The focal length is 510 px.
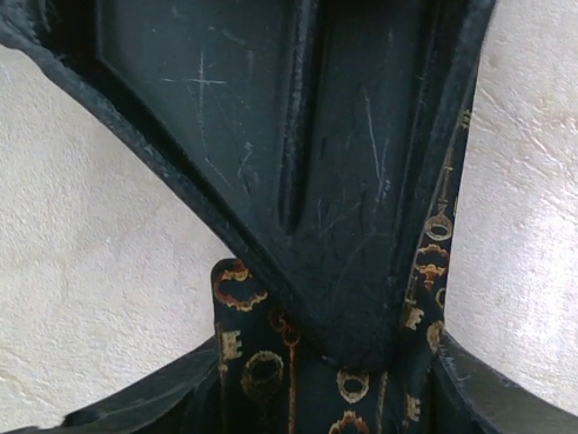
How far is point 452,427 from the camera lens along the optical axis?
78 millimetres

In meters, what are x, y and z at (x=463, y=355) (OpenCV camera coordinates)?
(0.036, 0.028, 0.099)

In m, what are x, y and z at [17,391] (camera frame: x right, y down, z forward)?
(-0.081, 0.052, 0.163)

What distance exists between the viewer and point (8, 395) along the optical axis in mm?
163

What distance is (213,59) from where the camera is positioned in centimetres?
7.7

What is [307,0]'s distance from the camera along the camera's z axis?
2.76 inches

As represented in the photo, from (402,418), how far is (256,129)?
63mm

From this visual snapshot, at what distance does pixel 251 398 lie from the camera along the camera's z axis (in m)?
0.10

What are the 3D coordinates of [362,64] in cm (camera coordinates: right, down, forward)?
(1.1, -2.2, 7.4)

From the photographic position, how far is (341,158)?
0.261ft

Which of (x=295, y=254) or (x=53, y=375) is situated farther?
(x=53, y=375)

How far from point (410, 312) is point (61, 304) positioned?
11.4 centimetres

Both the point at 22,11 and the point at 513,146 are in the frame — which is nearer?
the point at 22,11

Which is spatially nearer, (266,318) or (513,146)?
(266,318)

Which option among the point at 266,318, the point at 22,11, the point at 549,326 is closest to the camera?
the point at 22,11

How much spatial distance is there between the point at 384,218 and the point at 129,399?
51mm

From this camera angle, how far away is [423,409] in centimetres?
9.6

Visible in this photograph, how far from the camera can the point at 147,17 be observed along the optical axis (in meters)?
0.08

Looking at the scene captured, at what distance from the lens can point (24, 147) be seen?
0.18 meters

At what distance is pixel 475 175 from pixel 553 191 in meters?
0.03

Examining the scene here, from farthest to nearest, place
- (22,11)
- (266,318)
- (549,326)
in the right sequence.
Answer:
(549,326), (266,318), (22,11)

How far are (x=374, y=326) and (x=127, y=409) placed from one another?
0.04 metres
